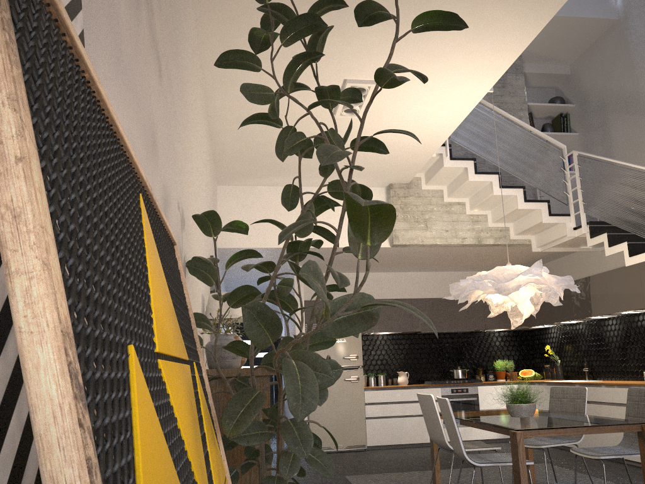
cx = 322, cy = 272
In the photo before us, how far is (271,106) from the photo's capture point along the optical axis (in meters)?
2.29

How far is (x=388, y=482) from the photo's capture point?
5.69 m

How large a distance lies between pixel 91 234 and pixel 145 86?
129cm

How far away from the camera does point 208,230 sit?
287 centimetres

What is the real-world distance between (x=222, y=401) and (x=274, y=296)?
0.56 meters

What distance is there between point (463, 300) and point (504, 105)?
12.7 feet

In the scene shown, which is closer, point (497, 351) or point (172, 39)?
point (172, 39)

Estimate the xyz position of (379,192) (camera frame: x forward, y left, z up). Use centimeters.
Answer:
(747, -76, 107)

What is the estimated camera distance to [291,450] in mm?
1708

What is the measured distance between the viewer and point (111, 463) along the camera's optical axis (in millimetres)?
461

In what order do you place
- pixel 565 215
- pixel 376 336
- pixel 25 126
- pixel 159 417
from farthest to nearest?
pixel 376 336
pixel 565 215
pixel 159 417
pixel 25 126

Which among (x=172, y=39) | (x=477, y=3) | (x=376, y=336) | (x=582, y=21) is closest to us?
(x=172, y=39)

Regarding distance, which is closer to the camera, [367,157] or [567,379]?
[367,157]

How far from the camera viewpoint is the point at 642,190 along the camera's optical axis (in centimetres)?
546

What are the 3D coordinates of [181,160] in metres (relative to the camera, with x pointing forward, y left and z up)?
(2.77, 0.70, 0.56)

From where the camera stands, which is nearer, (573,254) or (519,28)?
(519,28)

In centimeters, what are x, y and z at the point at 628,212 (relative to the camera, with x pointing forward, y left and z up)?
(565, -311, 61)

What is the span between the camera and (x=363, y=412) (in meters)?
8.10

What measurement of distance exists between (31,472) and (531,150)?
699cm

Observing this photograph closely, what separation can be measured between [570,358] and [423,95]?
203 inches

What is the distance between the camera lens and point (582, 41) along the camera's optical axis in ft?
25.2

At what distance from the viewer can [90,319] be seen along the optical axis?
51cm

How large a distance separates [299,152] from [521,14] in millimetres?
2462
